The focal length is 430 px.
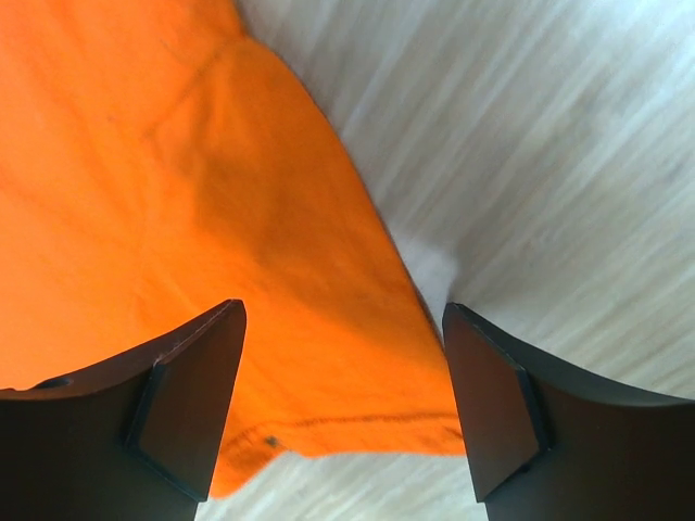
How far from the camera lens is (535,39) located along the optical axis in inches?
4.15

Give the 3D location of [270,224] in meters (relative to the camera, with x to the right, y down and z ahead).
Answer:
(-0.027, -0.012, 0.146)

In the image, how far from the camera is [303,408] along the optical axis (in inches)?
7.64

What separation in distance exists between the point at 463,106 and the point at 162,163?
102mm

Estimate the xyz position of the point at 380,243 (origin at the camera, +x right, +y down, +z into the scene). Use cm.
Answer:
(1.1, -0.6, 14.4)

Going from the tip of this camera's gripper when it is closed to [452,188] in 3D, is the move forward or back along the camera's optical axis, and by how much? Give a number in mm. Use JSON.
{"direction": "back", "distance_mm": 20}

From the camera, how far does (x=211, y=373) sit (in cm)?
11.4

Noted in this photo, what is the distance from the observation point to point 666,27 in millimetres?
97

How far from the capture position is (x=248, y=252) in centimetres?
15.4

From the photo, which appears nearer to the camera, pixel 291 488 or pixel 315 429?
pixel 315 429

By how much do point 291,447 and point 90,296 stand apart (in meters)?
0.121

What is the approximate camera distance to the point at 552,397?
0.070m

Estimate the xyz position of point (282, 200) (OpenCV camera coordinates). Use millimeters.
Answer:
(-22, -20, 143)

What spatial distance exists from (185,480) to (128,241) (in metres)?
0.110

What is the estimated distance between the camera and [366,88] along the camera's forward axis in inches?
4.84

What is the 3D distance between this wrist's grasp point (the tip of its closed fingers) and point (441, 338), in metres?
0.040

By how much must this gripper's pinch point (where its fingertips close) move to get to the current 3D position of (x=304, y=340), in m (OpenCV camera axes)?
(-0.015, 0.014, 0.022)

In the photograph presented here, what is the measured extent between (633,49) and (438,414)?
0.138m

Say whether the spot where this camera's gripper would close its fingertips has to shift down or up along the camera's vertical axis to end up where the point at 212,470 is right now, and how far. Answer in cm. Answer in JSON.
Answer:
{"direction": "down", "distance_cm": 4.0}

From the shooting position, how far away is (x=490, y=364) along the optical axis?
0.100m

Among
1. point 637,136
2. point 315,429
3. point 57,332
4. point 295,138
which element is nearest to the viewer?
point 637,136

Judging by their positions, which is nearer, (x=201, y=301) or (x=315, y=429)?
(x=201, y=301)

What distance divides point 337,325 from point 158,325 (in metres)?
0.089

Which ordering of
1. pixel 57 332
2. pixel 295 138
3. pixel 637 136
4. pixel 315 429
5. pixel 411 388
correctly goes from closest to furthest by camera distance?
pixel 637 136
pixel 295 138
pixel 411 388
pixel 315 429
pixel 57 332

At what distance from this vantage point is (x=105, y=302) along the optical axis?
0.198 m

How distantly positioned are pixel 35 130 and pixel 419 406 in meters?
0.187

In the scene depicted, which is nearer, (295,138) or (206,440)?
(206,440)
